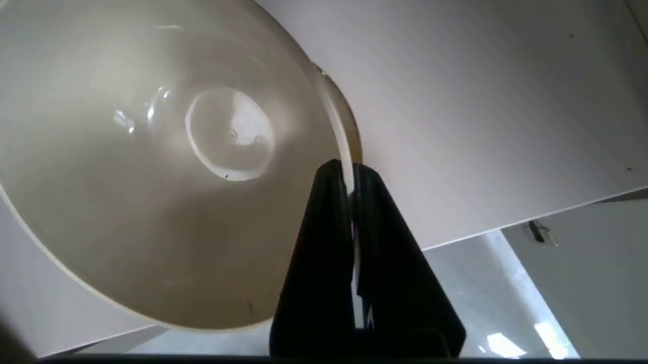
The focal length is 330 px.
Input: What depth does the camera see the spot at pixel (476, 344) at?
Output: 22.2 in
Input: Report the depth value at the spot at pixel (564, 184).
Output: 7.2 in
Input: What's the distance from my viewpoint to the spot at pixel (546, 207)?
Output: 7.3 in
Input: Can you estimate how far the spot at pixel (476, 344) is from the spot at pixel (546, 207)?
Output: 19.0 in
